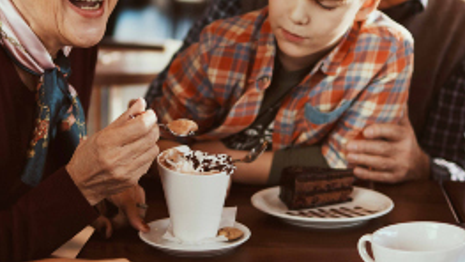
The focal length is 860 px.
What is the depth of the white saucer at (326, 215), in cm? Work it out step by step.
Edge pixels: (251, 204), (394, 204)
Physical span ≈ 25.2 cm
Span in the image = 394 - 251 = 143 px
Depth = focal length * physical span / span in the image = 860 * 25.2 / 143 = 151.6 cm
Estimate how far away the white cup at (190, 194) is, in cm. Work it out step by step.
Edge pixels: (187, 147), (187, 243)
Physical span ≈ 14.9 cm
Span in the image = 243 - 147 = 96 px
Depth = focal length * physical span / span in the image = 860 * 14.9 / 96 = 133.5 cm
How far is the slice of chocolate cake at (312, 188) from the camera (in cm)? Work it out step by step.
Edge pixels: (279, 188), (353, 188)
Physical span ≈ 13.3 cm
Span in the image = 353 - 279 = 74 px
Depth = focal length * physical span / span in the image = 860 * 13.3 / 74 = 154.6 cm
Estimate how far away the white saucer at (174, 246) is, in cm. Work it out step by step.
Edge pixels: (138, 233), (249, 239)
Physical span ≈ 17.1 cm
Span in the image = sqrt((249 - 138)^2 + (239 - 233)^2) = 111 px
Depth = focal length * physical span / span in the image = 860 * 17.1 / 111 = 132.5 cm
